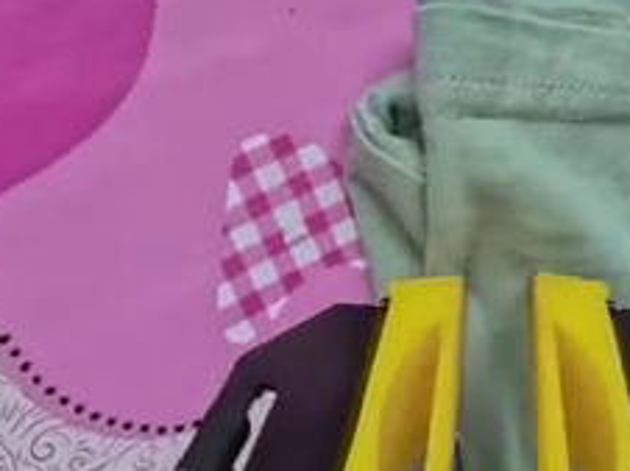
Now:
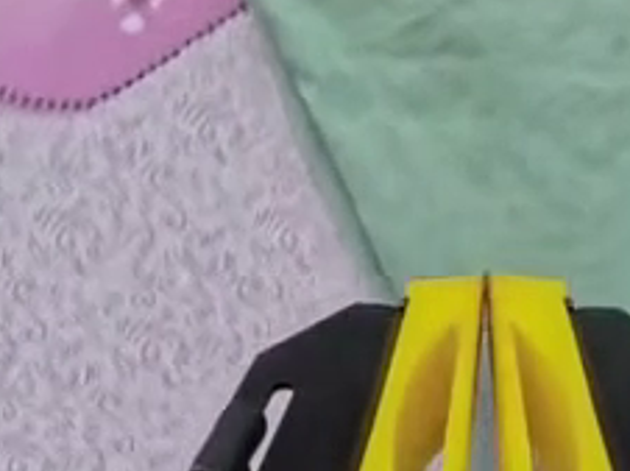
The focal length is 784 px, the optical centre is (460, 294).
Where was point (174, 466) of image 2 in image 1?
out of view
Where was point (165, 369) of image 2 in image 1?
out of view
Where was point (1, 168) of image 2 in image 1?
out of view
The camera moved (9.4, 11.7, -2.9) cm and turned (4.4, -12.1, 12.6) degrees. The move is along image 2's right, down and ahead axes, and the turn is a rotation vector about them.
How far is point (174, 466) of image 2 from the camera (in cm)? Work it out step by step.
In image 1: out of view, so can't triangulate
Depth ≈ 22.7 cm
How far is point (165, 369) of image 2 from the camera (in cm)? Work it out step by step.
In image 1: out of view, so can't triangulate
Depth ≈ 22.8 cm
